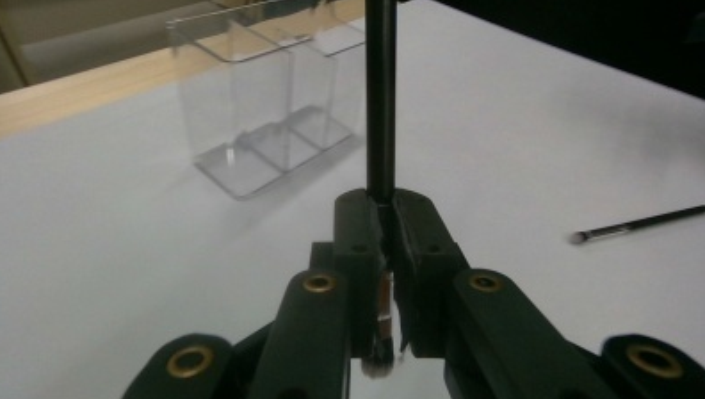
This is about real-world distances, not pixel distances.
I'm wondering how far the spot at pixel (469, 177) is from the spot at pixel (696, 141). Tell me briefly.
Somewhere around 30.1 cm.
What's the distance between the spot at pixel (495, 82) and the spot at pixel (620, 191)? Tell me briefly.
Best guess: 18.4 cm.
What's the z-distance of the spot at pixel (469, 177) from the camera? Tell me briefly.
It's roughly 31.9 cm from the lens.
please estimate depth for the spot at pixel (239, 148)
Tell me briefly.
The camera is 23.1 cm from the spot at pixel (239, 148).
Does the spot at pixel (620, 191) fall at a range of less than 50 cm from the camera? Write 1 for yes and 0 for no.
1
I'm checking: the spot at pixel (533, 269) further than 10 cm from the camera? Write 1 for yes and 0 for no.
1
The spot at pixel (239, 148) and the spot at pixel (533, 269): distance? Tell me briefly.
Roughly 20.6 cm in a straight line.
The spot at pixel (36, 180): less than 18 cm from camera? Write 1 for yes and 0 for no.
0
